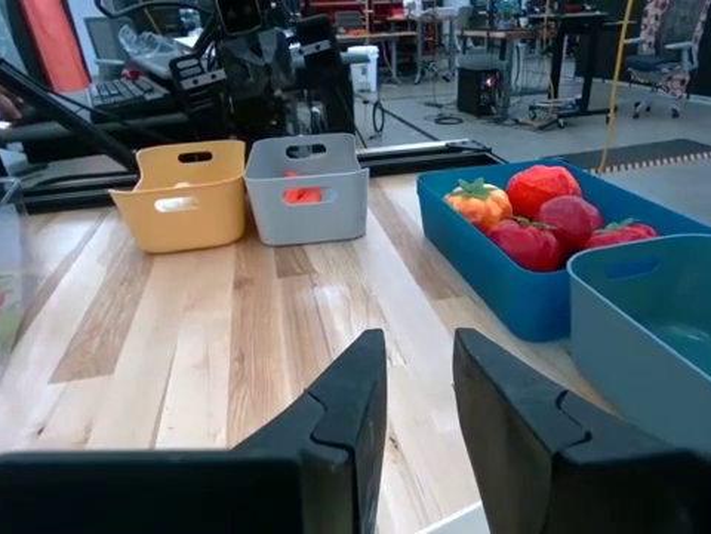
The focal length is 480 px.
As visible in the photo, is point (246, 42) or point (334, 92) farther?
point (334, 92)

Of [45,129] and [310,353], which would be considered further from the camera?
[45,129]

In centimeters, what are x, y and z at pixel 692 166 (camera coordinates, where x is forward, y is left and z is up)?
(358.5, -260.4, 77.5)

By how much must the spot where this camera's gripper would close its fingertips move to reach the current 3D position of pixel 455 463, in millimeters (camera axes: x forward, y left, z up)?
(168, -43, -95)

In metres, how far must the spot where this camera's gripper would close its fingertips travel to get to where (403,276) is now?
0.370

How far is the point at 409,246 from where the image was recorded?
53.5cm

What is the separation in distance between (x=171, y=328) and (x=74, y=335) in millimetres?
81

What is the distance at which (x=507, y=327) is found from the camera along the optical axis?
1.277ft

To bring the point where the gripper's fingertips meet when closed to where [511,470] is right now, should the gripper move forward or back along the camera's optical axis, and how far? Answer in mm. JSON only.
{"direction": "back", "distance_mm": 37}

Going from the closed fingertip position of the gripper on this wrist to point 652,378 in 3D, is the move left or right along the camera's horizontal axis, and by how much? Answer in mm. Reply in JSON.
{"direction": "right", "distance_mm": 147}

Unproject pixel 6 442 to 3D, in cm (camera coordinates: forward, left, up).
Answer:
(31.3, 22.3, -11.2)

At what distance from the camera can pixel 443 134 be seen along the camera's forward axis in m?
4.736

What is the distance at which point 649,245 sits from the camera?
337mm

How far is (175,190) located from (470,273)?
0.314 meters

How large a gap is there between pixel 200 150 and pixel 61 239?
213 millimetres

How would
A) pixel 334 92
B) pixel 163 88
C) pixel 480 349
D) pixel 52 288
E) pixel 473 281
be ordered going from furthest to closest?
pixel 163 88 > pixel 334 92 > pixel 52 288 > pixel 473 281 > pixel 480 349

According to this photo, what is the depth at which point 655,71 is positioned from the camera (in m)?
5.685

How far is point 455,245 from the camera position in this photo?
466 millimetres

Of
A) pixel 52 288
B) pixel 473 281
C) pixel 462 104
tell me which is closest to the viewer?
pixel 473 281

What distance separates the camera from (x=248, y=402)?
33.2 cm

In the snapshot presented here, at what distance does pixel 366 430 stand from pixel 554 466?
1.05 inches

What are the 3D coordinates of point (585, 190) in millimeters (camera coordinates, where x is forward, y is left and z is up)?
(518, -254, 84)

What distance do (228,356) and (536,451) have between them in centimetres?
34.3

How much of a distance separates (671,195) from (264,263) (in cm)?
339.5

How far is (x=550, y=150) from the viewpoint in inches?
160.78

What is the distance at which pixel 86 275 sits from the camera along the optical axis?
0.521 meters

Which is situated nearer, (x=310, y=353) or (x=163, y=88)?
(x=310, y=353)
